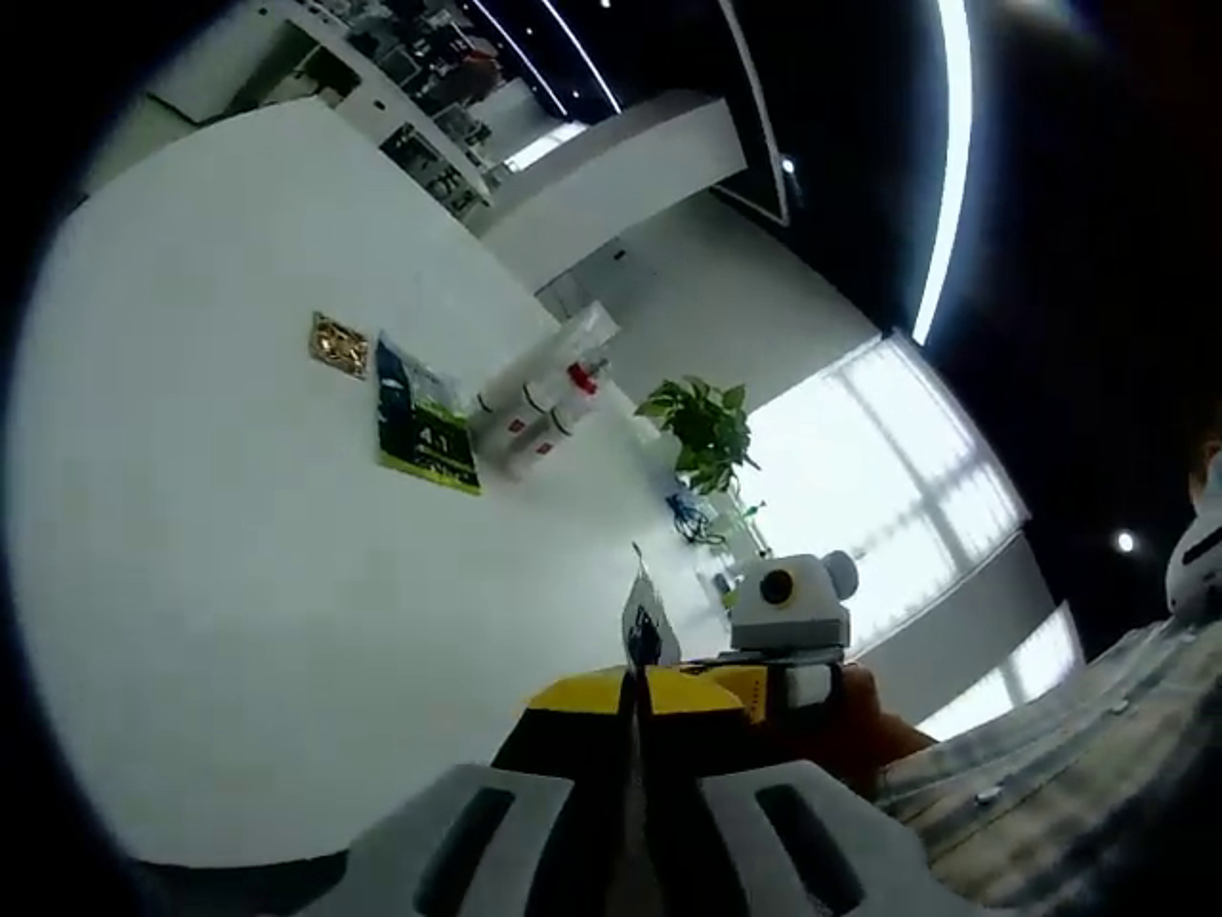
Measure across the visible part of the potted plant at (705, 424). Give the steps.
Real size ≈ 31.8 cm
Edges: (678, 383), (735, 467)
Apparent size = √((735 − 678)² + (467 − 383)²) = 102 px
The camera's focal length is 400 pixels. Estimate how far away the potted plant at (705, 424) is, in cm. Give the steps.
Depth = focal length × real size ÷ apparent size = 400 × 31.8 ÷ 102 = 124.7 cm
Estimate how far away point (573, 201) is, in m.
2.276
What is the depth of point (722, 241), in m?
3.001
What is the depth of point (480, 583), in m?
0.287
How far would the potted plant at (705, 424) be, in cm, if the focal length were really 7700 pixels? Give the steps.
Depth = focal length × real size ÷ apparent size = 7700 × 31.8 ÷ 102 = 2400.6 cm
